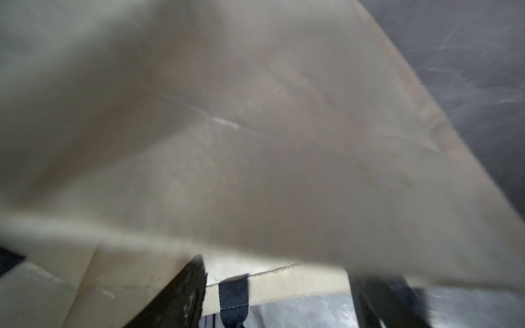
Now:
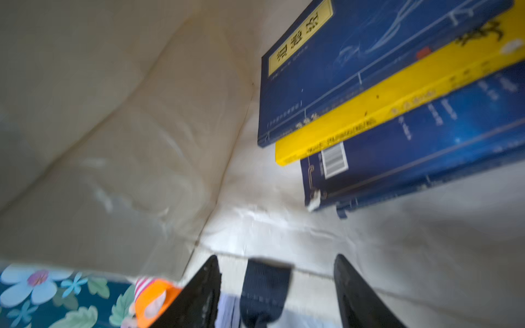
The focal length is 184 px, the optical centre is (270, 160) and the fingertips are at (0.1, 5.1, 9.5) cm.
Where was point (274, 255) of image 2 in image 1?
[235, 273]
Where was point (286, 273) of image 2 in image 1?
[244, 281]
